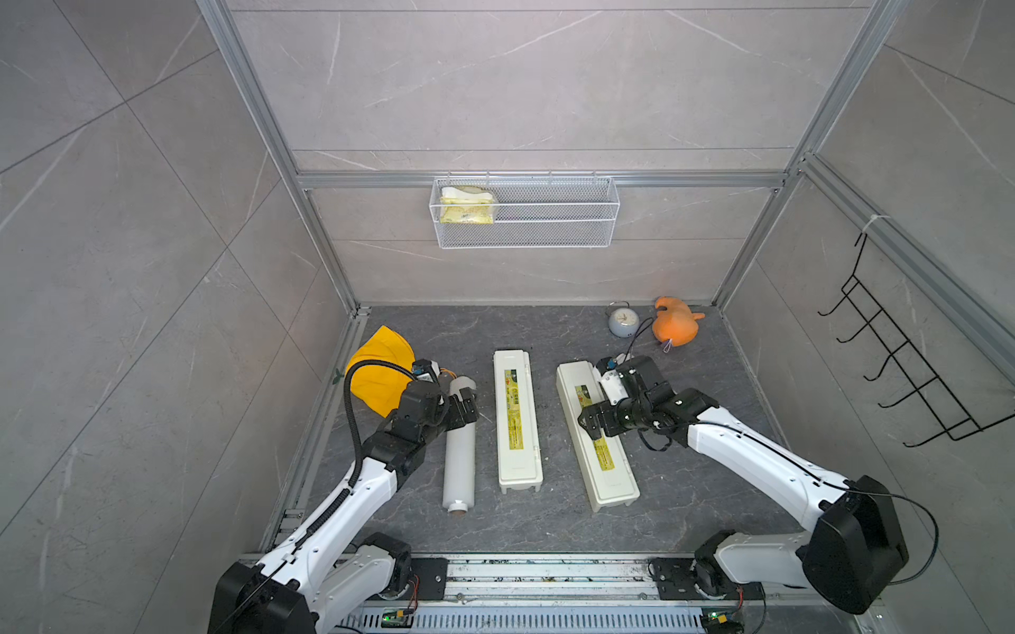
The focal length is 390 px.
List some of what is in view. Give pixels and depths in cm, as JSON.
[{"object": "yellow wipes packet", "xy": [460, 204], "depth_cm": 88.9}, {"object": "black wire hook rack", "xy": [929, 393], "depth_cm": 65.2}, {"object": "white wire mesh basket", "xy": [590, 216], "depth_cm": 89.6}]
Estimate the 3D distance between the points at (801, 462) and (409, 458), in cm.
52.3
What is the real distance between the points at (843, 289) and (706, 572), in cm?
63.3
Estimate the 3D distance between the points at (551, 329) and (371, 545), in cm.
72.4
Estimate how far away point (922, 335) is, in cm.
66.0
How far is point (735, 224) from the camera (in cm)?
104.6
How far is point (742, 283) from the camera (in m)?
1.179
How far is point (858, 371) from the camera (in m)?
0.766
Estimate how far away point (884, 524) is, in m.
0.421
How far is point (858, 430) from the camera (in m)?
0.773
